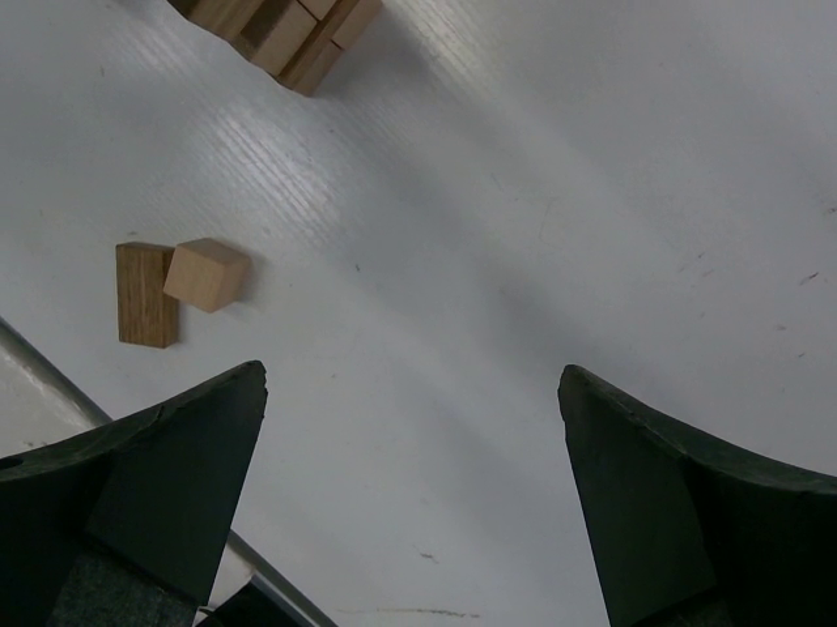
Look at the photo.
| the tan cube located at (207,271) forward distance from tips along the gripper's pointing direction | 0.109 meters |
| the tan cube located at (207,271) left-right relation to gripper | Left |
